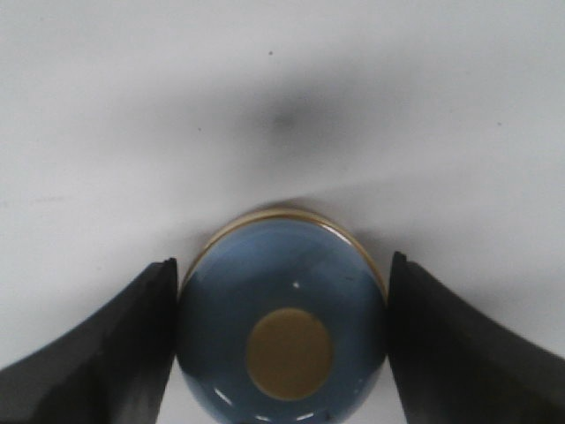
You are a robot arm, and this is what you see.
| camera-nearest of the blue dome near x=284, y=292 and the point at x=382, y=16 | the blue dome near x=284, y=292 |
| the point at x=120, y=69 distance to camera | 6in |
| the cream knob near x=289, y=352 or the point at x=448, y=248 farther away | the point at x=448, y=248 |
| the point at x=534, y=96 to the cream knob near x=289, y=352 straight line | 5in |
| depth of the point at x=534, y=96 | 6in |
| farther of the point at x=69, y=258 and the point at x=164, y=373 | the point at x=69, y=258 |
